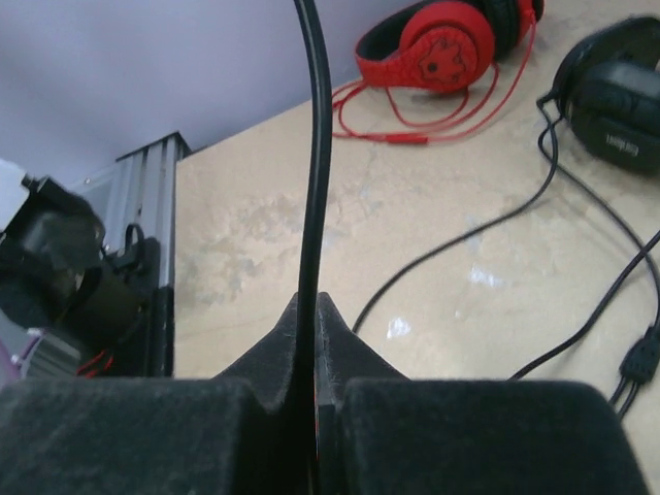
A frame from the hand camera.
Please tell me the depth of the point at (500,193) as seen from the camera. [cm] 36
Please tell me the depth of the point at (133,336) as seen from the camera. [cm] 38
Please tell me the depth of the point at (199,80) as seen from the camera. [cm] 56
